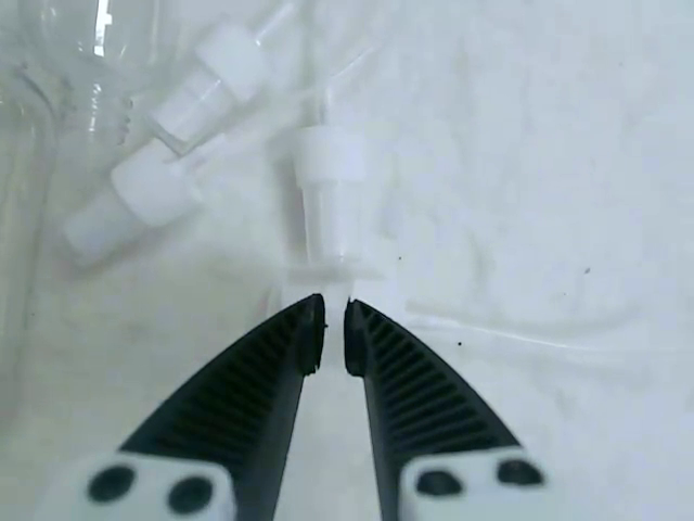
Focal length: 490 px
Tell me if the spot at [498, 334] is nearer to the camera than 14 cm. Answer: No
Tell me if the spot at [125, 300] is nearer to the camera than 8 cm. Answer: No
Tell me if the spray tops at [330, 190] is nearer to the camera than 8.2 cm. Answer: No
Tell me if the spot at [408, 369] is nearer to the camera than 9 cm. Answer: No
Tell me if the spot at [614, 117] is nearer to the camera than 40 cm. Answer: Yes
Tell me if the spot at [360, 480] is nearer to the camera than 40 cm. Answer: Yes
